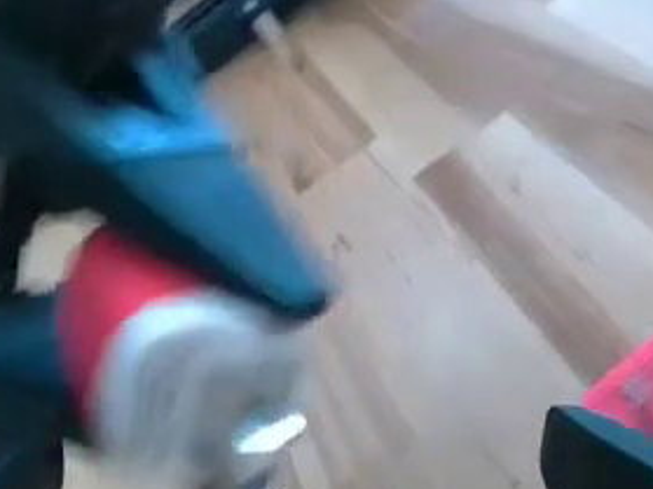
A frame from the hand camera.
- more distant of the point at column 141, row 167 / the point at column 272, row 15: The point at column 272, row 15
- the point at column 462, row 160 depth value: 12.1 in
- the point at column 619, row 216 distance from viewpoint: 9.8 in
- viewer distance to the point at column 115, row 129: 4.6 in
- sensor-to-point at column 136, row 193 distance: 4.2 in
